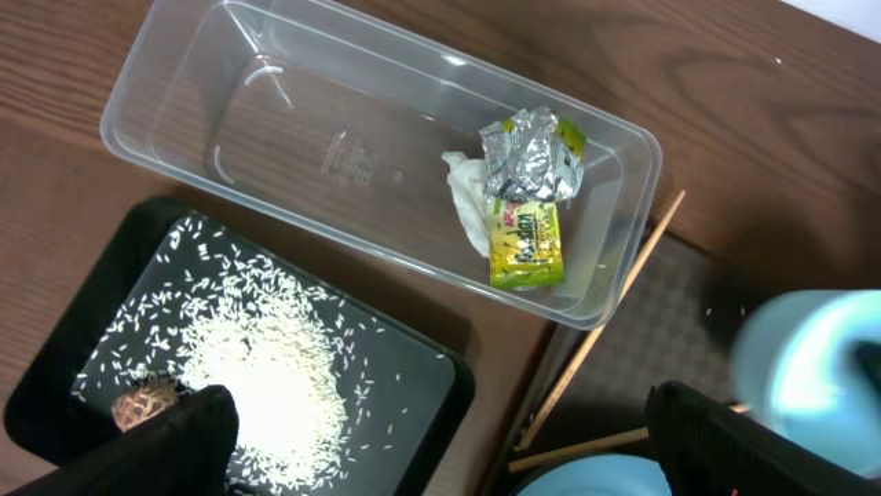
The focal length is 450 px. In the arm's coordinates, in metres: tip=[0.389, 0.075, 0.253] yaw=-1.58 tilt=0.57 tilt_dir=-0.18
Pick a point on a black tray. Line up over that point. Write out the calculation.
Black tray: pixel (59, 426)
Spot straight below the gripper: (406, 326)
Error right in the image ≈ -0.244 m
Error up in the image ≈ -0.073 m
Image right, in the arm's axes = (cos(yaw), sin(yaw)) = (cos(-1.58), sin(-1.58)) = (-0.009, -1.000)
Image up, in the arm's axes = (-sin(yaw), cos(yaw)) = (1.000, -0.009)
Move = error right × image right + error up × image up = -0.244 × (-0.009, -1.000) + (-0.073) × (1.000, -0.009) = (-0.071, 0.245) m
Target = tip + move = (0.389, 0.075) + (-0.071, 0.245) = (0.318, 0.320) m
Distance to move = √((-0.071)² + 0.245²) = 0.255 m
Already lined up (within 0.02 m)? 0.255 ≥ 0.02, so no
